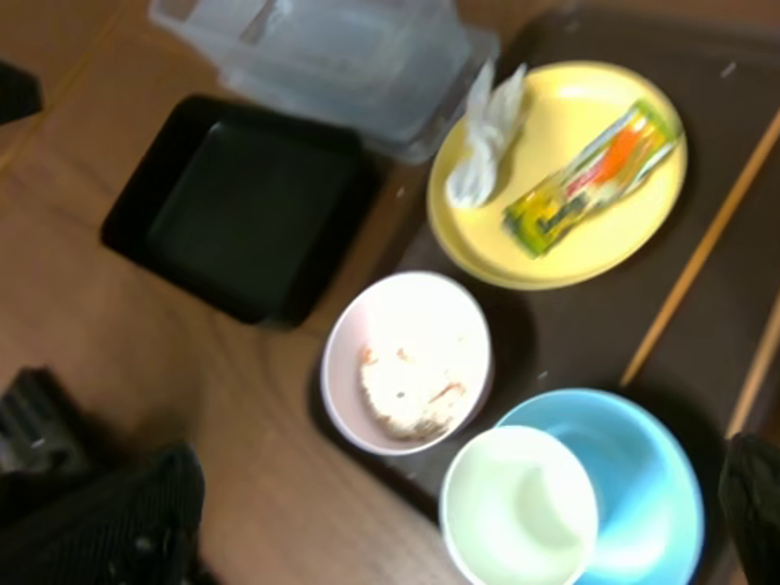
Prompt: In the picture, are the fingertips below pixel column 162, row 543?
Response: No.

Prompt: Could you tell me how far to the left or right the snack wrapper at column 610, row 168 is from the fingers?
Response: 0.110 metres to the right.

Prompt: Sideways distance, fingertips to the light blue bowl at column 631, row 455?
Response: 0.102 metres to the right.

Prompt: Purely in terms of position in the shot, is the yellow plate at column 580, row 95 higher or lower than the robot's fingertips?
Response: Higher.

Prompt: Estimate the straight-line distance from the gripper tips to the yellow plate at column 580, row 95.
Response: 0.374 metres.

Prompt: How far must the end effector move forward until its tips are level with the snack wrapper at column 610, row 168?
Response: 0.305 metres.

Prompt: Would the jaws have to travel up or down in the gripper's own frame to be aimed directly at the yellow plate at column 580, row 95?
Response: Up.

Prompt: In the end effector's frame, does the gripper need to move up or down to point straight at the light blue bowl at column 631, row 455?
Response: Down.

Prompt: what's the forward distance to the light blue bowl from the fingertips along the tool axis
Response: 0.163 metres.

